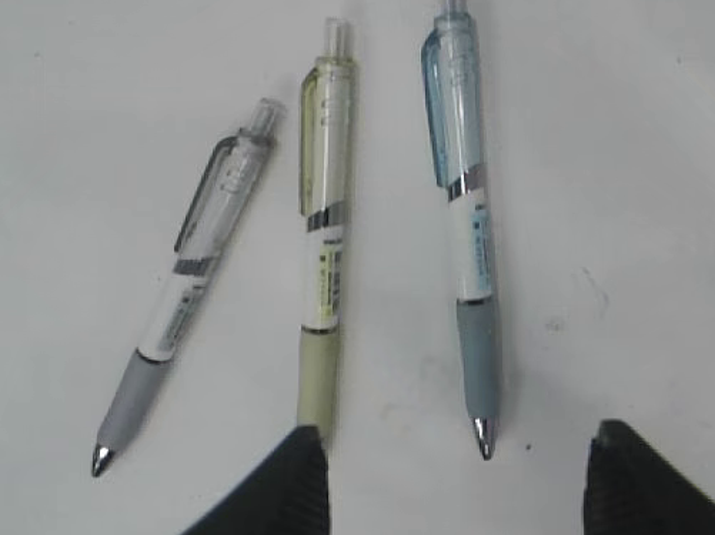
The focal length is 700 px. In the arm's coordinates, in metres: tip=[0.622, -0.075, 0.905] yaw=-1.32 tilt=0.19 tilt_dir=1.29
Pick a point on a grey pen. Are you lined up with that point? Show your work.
Grey pen: at (239, 156)
Where the gripper would land: (503, 265)
Error right in the picture ≈ -0.083 m
Error up in the picture ≈ 0.034 m
Picture right, in the arm's axes = (cos(yaw), sin(yaw)) = (cos(-1.32), sin(-1.32)) = (0.248, -0.969)
Picture up, in the arm's axes = (-sin(yaw), cos(yaw)) = (0.969, 0.248)
Move = error right · picture right + error up · picture up = -0.083 · (0.248, -0.969) + 0.034 · (0.969, 0.248) = (0.012, 0.089) m
Goal = tip + move = (0.622, -0.075) + (0.012, 0.089) = (0.634, 0.014) m
Length of the move = √(0.012² + 0.089²) = 0.090 m
Lined up (within 0.02 m)? 0.090 ≥ 0.02, so no
